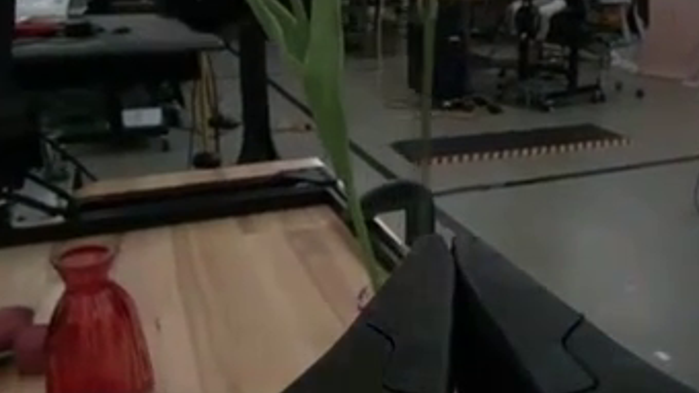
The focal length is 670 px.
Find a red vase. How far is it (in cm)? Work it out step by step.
Position in the image: (97, 330)
Edge pixels: (51, 321), (139, 319)
Size in pixels = √((139 - 51)² + (321 - 319)²) = 88 px
Physical size ≈ 5.1 cm
Distance = focal length × physical size / size in pixels = 670 × 5.1 / 88 = 38.8 cm
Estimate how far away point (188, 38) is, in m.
1.106
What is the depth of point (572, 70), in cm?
446.0
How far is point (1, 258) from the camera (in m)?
0.627
